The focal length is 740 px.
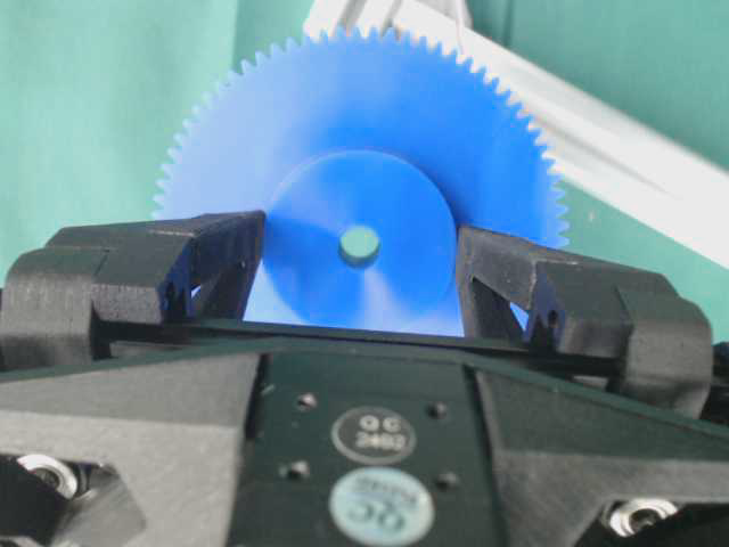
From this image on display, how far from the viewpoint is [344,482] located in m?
0.08

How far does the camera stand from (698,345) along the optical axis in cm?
11.5

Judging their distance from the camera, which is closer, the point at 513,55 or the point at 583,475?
the point at 583,475

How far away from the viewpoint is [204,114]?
0.18 m

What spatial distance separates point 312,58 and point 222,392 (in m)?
0.11

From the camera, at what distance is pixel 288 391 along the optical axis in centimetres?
9.0

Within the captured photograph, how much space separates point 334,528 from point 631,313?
0.07 meters

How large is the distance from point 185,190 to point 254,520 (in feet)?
0.40

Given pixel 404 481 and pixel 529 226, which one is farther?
pixel 529 226

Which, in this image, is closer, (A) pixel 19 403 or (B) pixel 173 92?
(A) pixel 19 403

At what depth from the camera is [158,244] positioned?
126mm

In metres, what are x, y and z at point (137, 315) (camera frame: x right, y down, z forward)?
(-0.035, 0.005, 0.115)

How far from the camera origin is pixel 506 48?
11.31 inches

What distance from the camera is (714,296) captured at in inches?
12.16

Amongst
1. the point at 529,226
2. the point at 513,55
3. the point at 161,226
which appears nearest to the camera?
the point at 161,226

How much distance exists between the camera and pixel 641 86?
28.8cm

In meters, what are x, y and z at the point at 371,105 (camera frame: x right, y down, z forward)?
(0.003, -0.043, 0.177)

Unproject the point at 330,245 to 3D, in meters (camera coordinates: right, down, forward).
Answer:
(-0.007, -0.009, 0.180)

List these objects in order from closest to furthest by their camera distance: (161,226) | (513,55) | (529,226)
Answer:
(161,226)
(529,226)
(513,55)

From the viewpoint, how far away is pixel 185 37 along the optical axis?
293 millimetres

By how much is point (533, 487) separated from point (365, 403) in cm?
2.2

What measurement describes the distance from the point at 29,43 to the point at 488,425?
0.28 metres

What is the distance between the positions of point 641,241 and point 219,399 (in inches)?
10.03
